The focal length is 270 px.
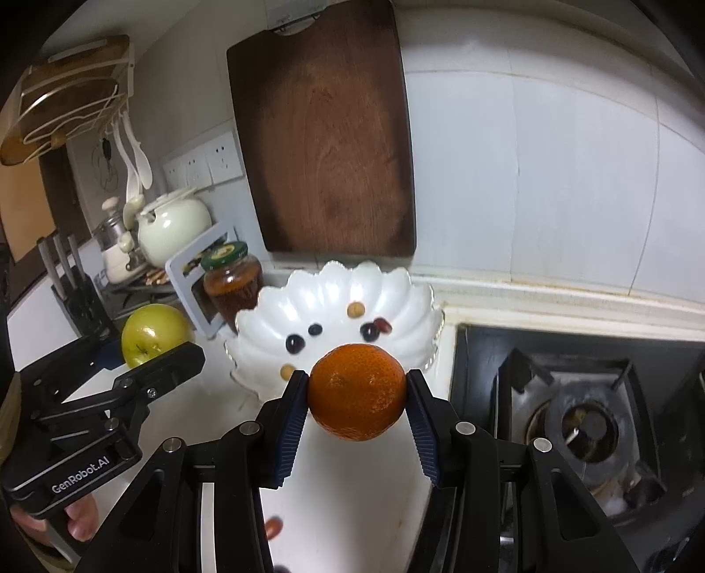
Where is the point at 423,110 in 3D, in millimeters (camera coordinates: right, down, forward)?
(87, -249, 280)

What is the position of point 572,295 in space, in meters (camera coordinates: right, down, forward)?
(0.349, -0.013, 0.338)

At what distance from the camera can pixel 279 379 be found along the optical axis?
0.342 metres

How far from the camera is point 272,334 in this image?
40.3cm

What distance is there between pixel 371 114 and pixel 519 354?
1.088ft

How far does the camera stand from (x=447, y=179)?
32.9cm

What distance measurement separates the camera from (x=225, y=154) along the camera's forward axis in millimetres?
400

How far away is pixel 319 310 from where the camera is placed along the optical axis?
17.42 inches

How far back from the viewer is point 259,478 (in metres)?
0.063

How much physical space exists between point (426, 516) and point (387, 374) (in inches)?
7.69

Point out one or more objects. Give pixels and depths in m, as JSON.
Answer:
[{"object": "orange", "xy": [357, 392], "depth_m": 0.102}, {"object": "white bowl", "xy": [388, 287], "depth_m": 0.427}]

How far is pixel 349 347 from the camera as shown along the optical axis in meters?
0.118

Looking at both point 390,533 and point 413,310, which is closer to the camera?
point 390,533

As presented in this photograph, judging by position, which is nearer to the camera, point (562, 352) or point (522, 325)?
point (562, 352)

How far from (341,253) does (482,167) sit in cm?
24.9

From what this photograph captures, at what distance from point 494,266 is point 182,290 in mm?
493

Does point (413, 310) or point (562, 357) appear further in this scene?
point (413, 310)

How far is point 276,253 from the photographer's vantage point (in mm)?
514
